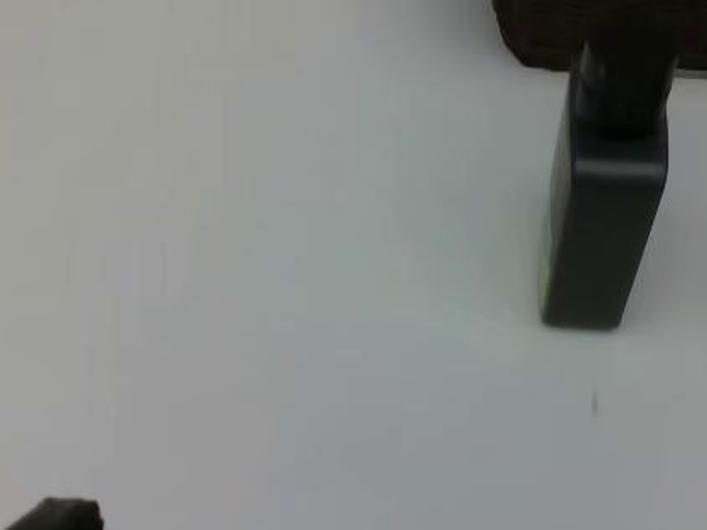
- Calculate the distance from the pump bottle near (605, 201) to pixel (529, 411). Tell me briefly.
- I get 99 millimeters.
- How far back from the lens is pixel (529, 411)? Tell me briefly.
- Roughly 407 millimeters.
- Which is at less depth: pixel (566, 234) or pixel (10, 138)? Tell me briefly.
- Closer: pixel (566, 234)
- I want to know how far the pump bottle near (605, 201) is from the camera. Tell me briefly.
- Close to 353 millimeters.
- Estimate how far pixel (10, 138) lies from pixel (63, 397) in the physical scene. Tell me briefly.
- 147 millimeters
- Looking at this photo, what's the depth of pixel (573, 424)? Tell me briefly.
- Pixel (573, 424) sits about 403 millimeters away.
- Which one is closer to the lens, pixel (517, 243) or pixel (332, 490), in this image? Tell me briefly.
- The closer one is pixel (332, 490).
